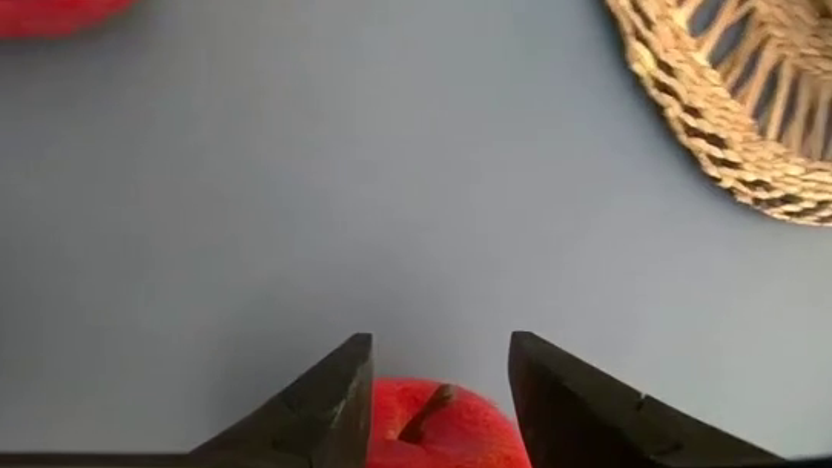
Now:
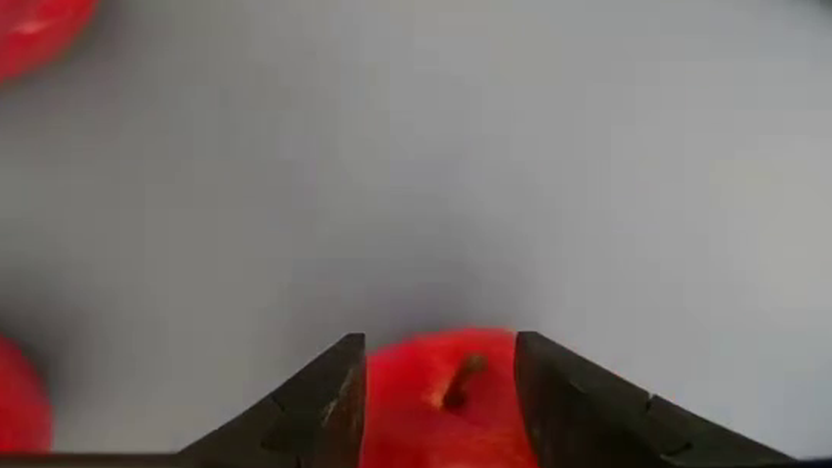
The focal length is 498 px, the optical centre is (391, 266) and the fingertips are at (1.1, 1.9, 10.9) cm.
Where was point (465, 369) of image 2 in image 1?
[434, 402]
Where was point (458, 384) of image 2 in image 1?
[419, 421]
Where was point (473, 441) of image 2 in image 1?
out of view
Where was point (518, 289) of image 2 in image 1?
[448, 334]
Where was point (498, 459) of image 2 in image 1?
out of view
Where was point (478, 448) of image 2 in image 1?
out of view
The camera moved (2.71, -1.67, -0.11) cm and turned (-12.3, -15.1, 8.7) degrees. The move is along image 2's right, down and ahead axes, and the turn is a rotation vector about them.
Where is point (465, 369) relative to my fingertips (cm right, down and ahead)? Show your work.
Same point in image 1: (434, 402)
Lens distortion: small
Corrected for the turn = (434, 402) rotated by (12.3, 15.1, -8.7) degrees = (582, 278)
Disparity in x = 582 - 465 = 117 px
Pixels from centre = 582 - 391 = 191 px
Depth = (focal length * move right - pixels from centre * move ahead) / disparity = (498 * 2.71 - 191 * (-0.11)) / 117 = (1349.58 - (-21.01)) / 117 = 1370.59 / 117 = 11.7 cm
Right of the camera = (x - centre x) * depth / focal length = (465 - 391) * 11.7 / 498 = 1.7 cm
Down from the camera = (y - centre y) * depth / focal length = (369 - 266) * 11.7 / 498 = 2.4 cm
From the fingertips = (right, down, depth) - fingertips = (1.7, 2.4, 11.7) - (1.1, 1.9, 10.9) = (0.6, 0.5, 0.8) cm
Between the fingers? maybe
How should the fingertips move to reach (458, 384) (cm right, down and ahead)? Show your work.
Same point in image 1: (419, 421)
Lens distortion: small
Corrected for the turn = (419, 421) rotated by (12.3, 15.1, -8.7) degrees = (568, 298)
Disparity in x = 568 - 458 = 110 px
Pixels from centre = 568 - 391 = 177 px
Depth = (focal length * move right - pixels from centre * move ahead) / disparity = (498 * 2.71 - 177 * (-0.11)) / 110 = (1349.58 - (-19.47)) / 110 = 1369.05 / 110 = 12.4 cm
Right of the camera = (x - centre x) * depth / focal length = (458 - 391) * 12.4 / 498 = 1.7 cm
Down from the camera = (y - centre y) * depth / focal length = (384 - 266) * 12.4 / 498 = 2.9 cm
From the fingertips = (right, down, depth) - fingertips = (1.7, 2.9, 12.4) - (1.1, 1.9, 10.9) = (0.6, 1.0, 1.5) cm
Between the fingers? maybe
